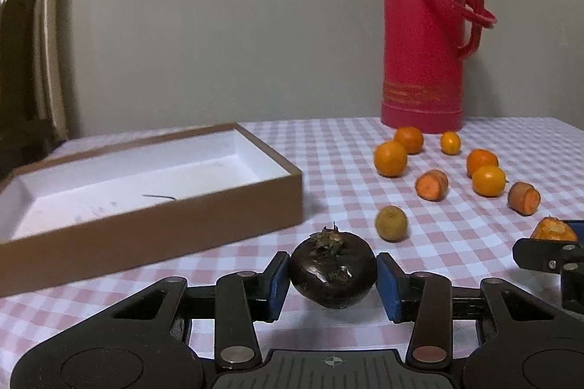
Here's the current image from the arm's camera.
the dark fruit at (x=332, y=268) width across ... 3.7 centimetres
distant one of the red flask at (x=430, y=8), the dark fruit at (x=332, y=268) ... the red flask
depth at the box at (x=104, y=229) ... 18.6 centimetres
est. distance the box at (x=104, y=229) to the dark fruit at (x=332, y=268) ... 16.7 centimetres
